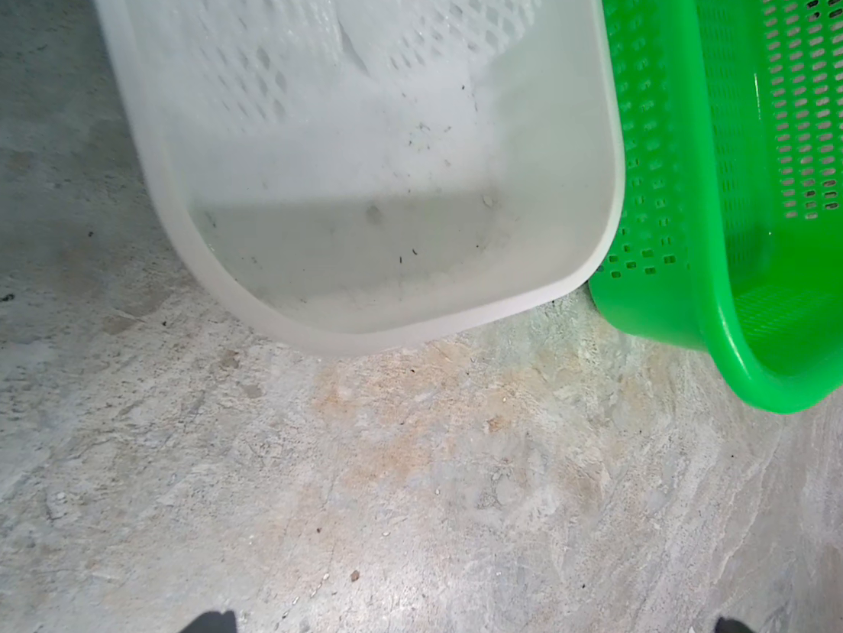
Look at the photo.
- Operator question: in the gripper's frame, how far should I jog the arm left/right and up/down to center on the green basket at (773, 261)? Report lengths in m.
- 0.218 meters right; 0.037 meters down
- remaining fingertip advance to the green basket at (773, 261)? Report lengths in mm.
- 299 millimeters
